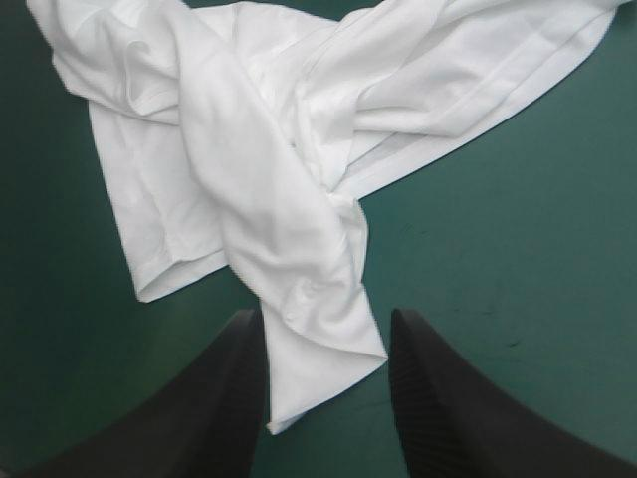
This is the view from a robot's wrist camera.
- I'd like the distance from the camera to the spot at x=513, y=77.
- 37.0 centimetres
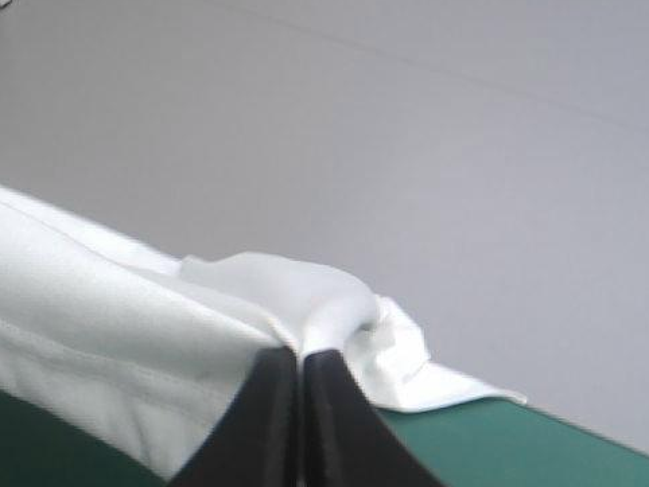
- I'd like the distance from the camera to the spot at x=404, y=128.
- 74.1 centimetres
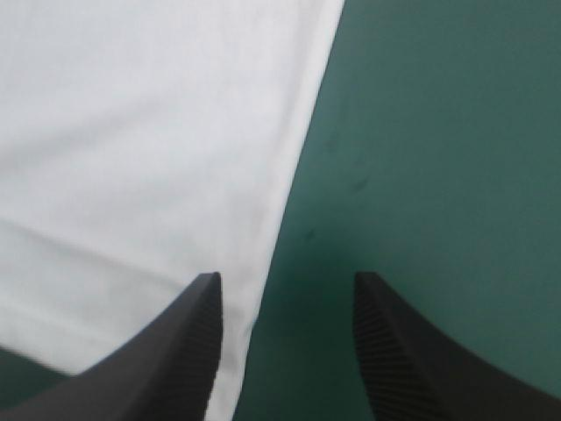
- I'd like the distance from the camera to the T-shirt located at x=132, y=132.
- 22.1 centimetres
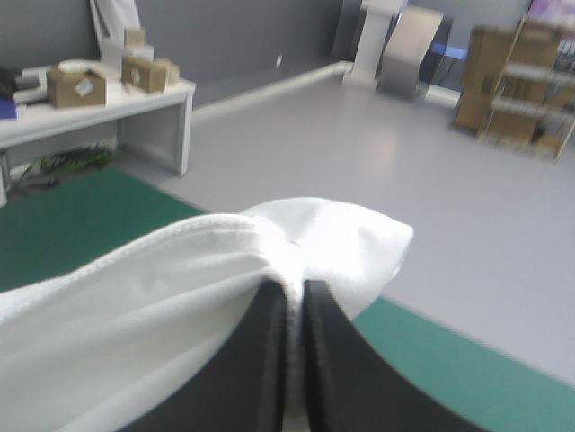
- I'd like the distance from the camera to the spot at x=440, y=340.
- 83.3 centimetres
